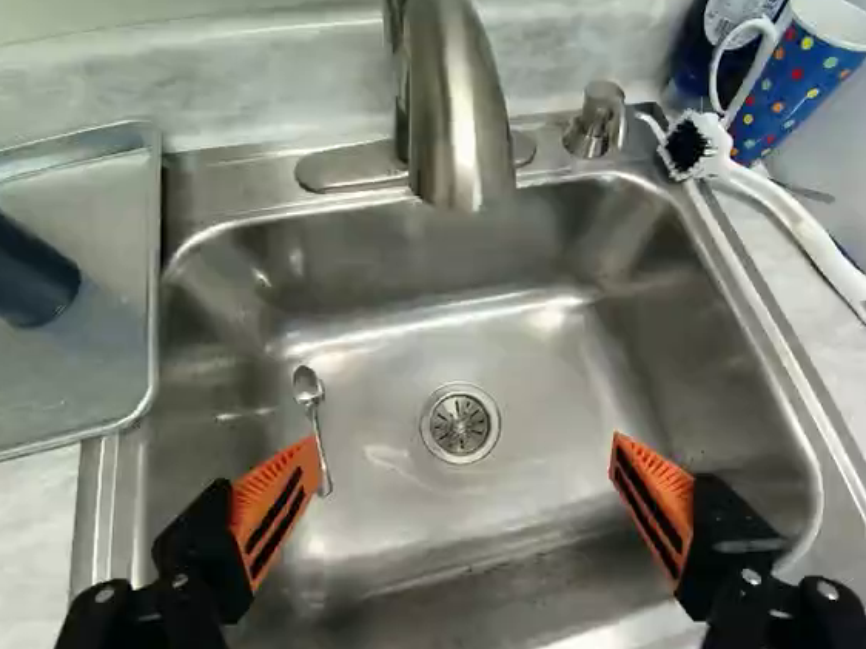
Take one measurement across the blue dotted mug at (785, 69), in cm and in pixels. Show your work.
Actual span ≈ 10.8 cm
Endpoints: (743, 24), (819, 105)
Apparent span = √((819 − 743)² + (105 − 24)²) = 111 px
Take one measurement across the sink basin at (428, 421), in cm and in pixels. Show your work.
Actual span ≈ 64.3 cm
Endpoints: (85, 451), (822, 388)
Apparent span = √((822 − 85)² + (451 − 388)²) = 740 px
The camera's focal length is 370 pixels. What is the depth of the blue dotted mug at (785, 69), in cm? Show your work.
Distance from the camera = focal length × actual span ÷ apparent span = 370 × 10.8 ÷ 111 = 36.0 cm
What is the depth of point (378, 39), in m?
0.363
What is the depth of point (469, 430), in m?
0.537
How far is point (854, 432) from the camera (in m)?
0.330
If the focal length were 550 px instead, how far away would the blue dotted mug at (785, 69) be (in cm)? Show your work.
Distance from the camera = focal length × actual span ÷ apparent span = 550 × 10.8 ÷ 111 = 53.5 cm
